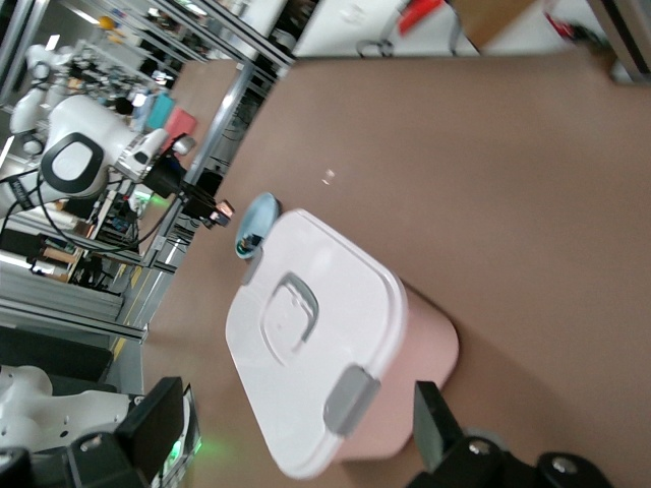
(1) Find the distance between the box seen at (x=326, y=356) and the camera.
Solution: around 407 millimeters
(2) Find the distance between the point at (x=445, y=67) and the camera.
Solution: around 689 millimeters
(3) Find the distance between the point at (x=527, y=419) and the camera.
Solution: around 386 millimeters
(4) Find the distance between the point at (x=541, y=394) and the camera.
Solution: around 385 millimeters
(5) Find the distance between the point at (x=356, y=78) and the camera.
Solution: around 934 millimeters
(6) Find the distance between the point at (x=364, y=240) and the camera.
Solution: around 688 millimeters
